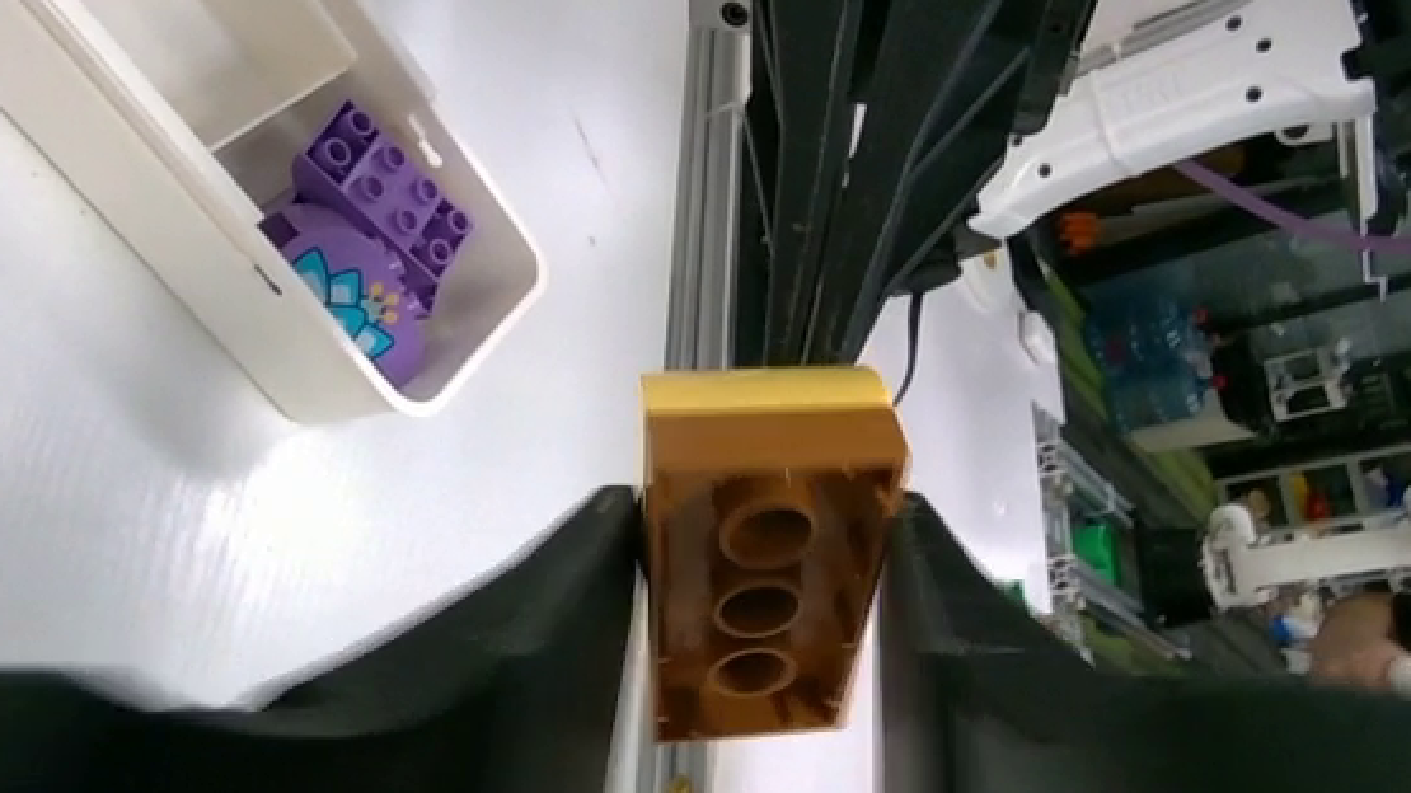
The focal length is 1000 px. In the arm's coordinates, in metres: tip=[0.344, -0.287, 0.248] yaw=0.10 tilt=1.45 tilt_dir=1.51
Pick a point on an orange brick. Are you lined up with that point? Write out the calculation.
Orange brick: at (769, 578)
Going straight down, the gripper lands at: (83, 693)
Error right in the image ≈ -0.003 m
Error up in the image ≈ -0.013 m (as if seen from straight overhead; perspective puts the point's pixel above the landing spot)
Image right, in the arm's axes = (cos(yaw), sin(yaw)) = (cos(0.10), sin(0.10)) = (0.995, 0.100)
Image up, in the arm's axes = (-sin(yaw), cos(yaw)) = (-0.100, 0.995)
Move = error right × image right + error up × image up = -0.003 × (0.995, 0.100) + (-0.013) × (-0.100, 0.995) = (-0.002, -0.013) m
Target = tip + move = (0.344, -0.287) + (-0.002, -0.013) = (0.342, -0.300) m
Length of the move = √((-0.002)² + (-0.013)²) = 0.013 m
Lined up (within 0.02 m)? 0.013 < 0.02, so yes
